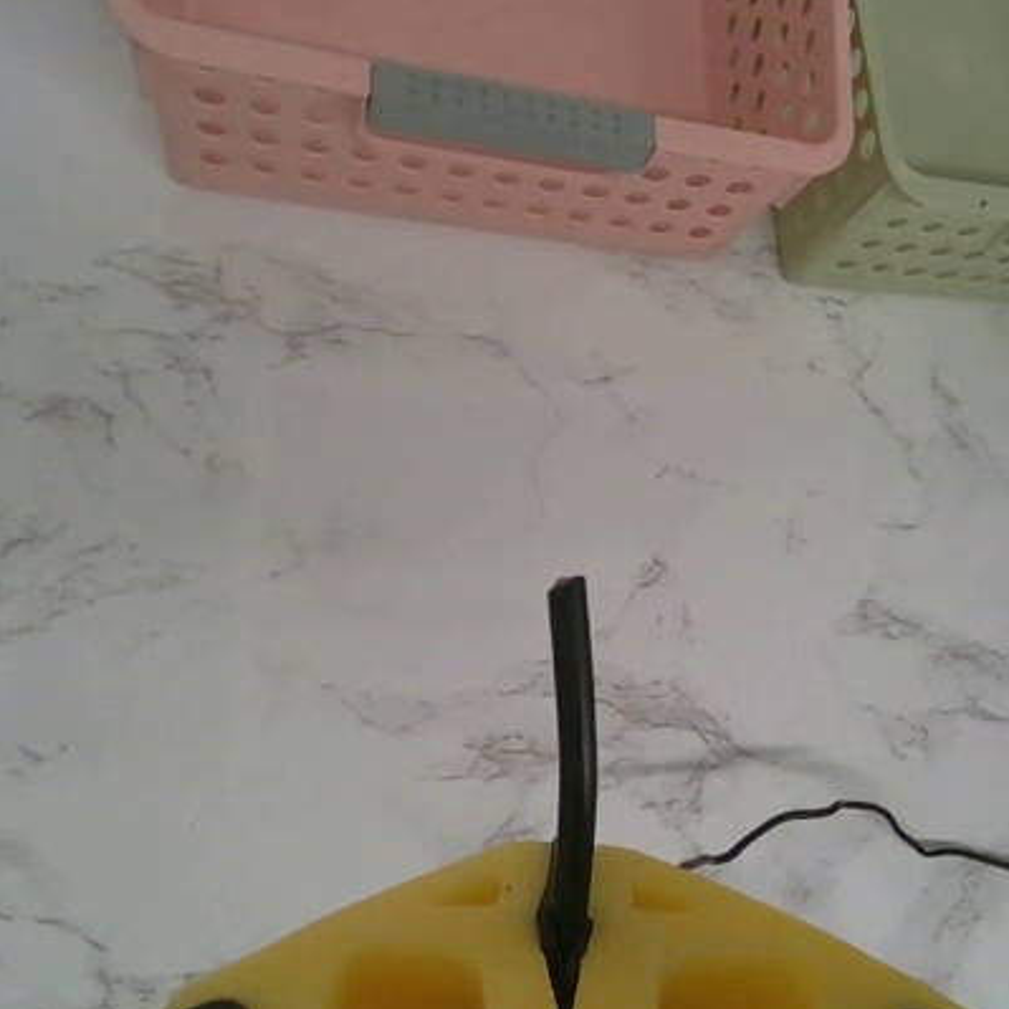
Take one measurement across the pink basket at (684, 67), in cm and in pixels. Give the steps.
Actual size ≈ 20.2 cm
Edge pixels: (163, 123), (850, 123)
Size in the image = 850 - 163 = 687 px
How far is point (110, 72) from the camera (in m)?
0.319
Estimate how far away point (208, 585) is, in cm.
29.7
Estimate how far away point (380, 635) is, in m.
0.309
